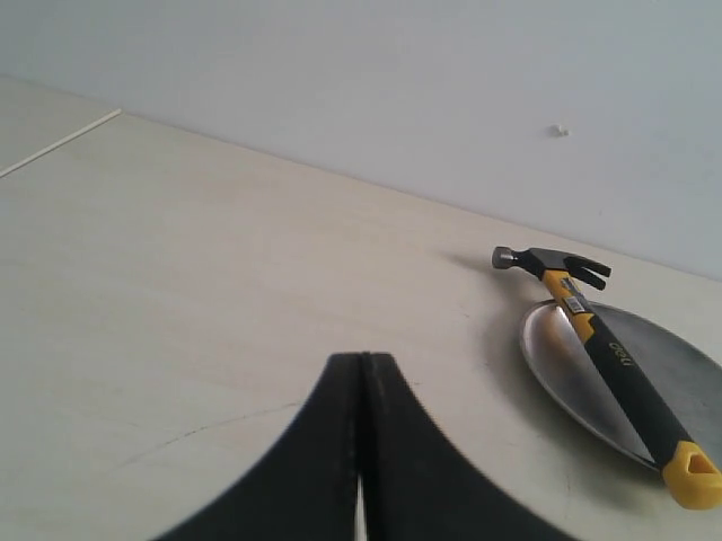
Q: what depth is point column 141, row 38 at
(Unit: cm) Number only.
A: 66.7
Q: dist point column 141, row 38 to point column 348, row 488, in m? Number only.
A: 0.707
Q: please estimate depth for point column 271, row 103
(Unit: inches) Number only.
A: 27.0
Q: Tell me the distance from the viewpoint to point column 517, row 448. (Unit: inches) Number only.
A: 15.0
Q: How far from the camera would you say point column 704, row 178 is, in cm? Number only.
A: 65.7
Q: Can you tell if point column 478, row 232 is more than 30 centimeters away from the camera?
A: yes
